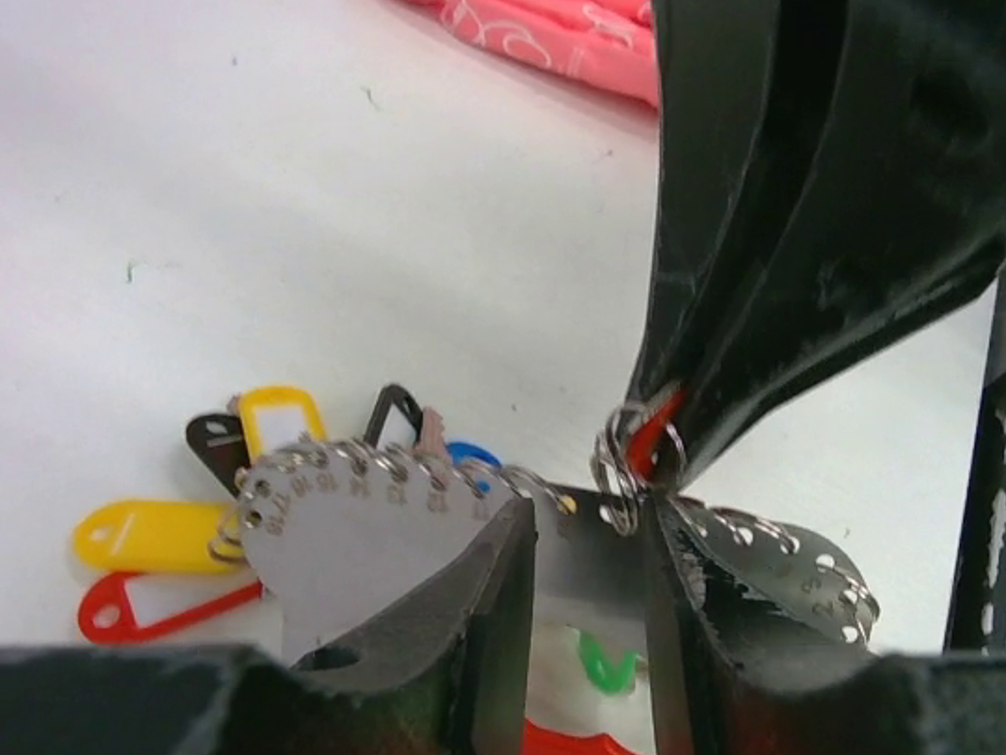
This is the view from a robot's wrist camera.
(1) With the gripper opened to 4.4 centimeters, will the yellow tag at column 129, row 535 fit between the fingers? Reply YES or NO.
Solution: YES
